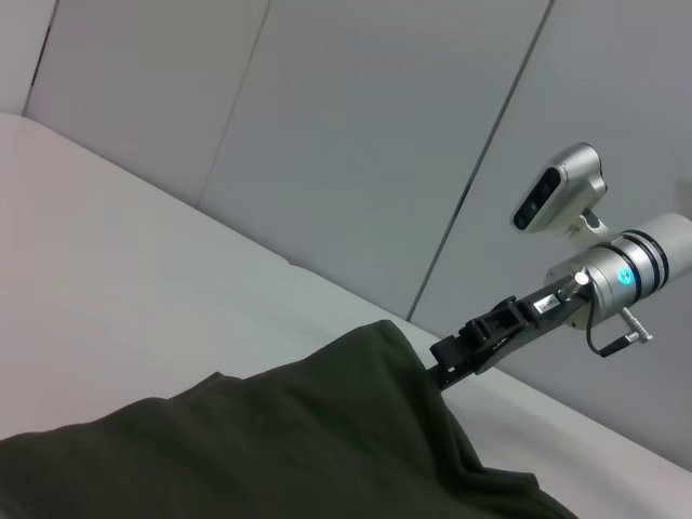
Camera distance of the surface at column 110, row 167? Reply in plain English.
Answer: That's 103.8 centimeters.
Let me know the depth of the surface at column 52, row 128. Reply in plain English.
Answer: Roughly 110.7 centimeters.
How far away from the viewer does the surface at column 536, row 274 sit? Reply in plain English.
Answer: Somewhere near 82.3 centimeters.
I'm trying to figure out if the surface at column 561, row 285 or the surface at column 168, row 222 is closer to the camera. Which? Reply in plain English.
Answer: The surface at column 561, row 285 is nearer.
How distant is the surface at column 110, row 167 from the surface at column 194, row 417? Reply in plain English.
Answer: About 71.2 centimeters.
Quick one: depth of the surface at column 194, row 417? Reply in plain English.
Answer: 42.7 centimeters from the camera.
